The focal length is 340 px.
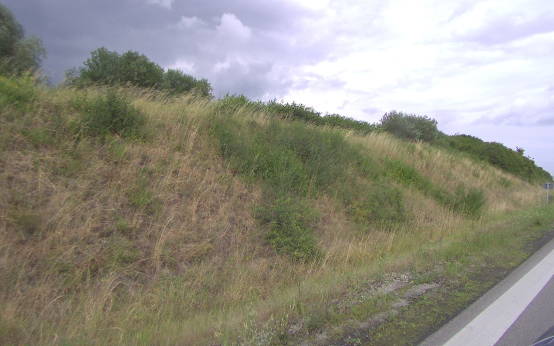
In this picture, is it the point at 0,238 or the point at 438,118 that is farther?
the point at 438,118

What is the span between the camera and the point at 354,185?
463 inches

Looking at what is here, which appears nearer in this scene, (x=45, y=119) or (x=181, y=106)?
(x=45, y=119)

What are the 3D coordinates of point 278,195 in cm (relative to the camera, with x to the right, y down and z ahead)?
(3, 54, 848)

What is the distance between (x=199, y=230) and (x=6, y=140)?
403 centimetres

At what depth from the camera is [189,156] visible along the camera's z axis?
912 cm

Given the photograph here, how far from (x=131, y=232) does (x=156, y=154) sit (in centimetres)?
267

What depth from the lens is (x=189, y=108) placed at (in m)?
11.7

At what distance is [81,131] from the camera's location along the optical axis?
299 inches

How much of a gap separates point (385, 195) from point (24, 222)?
9.29 m

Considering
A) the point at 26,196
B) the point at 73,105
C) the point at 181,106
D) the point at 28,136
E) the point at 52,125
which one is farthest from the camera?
the point at 181,106

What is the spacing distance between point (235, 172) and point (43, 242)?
16.2 ft

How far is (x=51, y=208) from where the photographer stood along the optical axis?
5629mm

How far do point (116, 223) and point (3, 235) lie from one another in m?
1.61

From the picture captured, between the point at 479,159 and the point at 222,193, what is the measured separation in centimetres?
4280

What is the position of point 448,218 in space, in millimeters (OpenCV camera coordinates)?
(7005, 1806, 14017)

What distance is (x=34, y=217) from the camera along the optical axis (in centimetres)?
519

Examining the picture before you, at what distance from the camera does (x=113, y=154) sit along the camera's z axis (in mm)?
7406

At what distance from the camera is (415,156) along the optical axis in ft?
74.8

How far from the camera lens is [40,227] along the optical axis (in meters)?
5.19

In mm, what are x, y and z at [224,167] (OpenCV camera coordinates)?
(-1463, -149, 9429)

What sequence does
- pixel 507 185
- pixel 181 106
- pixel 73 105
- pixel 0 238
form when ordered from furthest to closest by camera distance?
pixel 507 185 → pixel 181 106 → pixel 73 105 → pixel 0 238

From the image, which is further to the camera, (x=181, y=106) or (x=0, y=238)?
(x=181, y=106)
